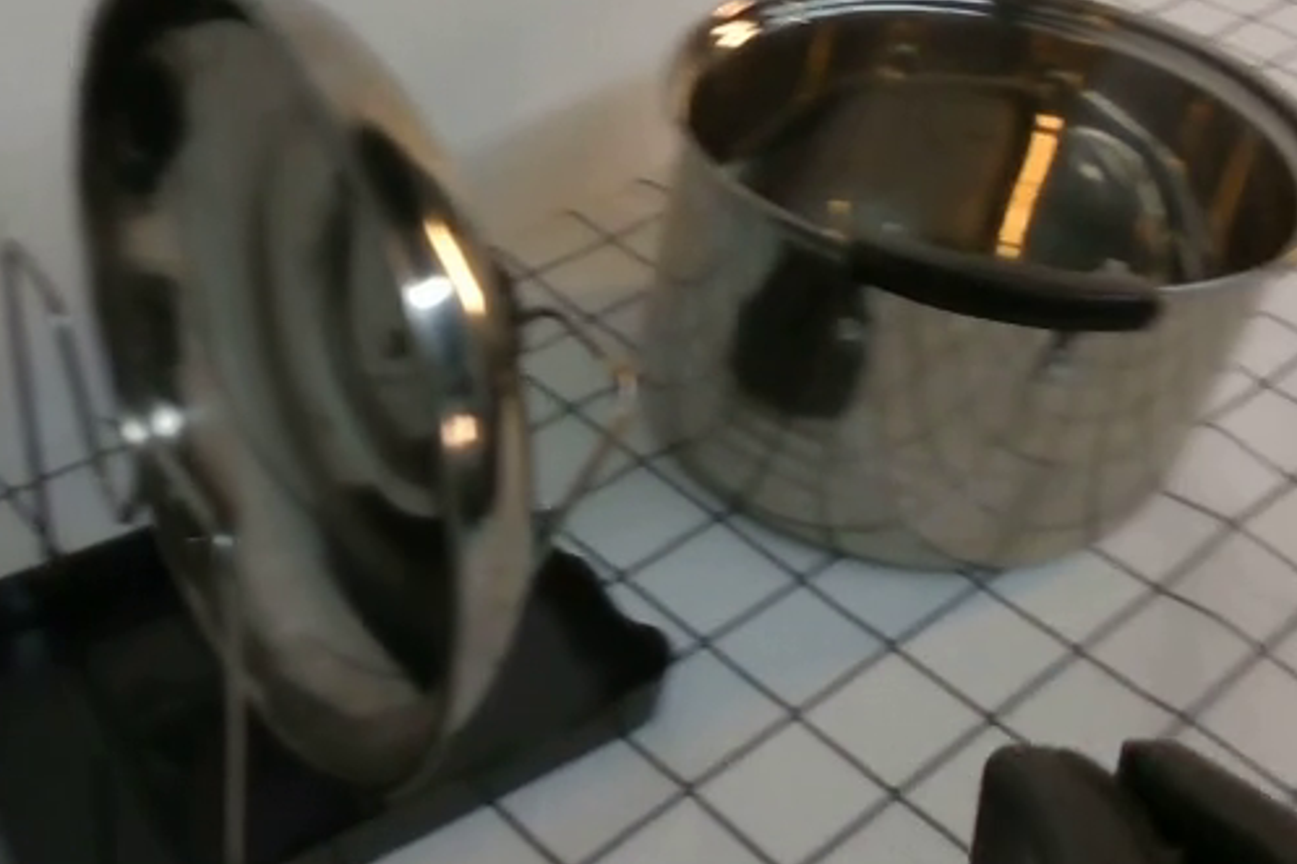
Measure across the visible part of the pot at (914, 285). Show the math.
Real span ≈ 22.3 cm
Edge pixels: (680, 51), (1208, 393)
Span in the image = √((1208 − 680)² + (393 − 51)²) = 629 px
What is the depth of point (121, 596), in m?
0.525
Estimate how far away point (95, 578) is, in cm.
52.5
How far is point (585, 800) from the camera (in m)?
0.469
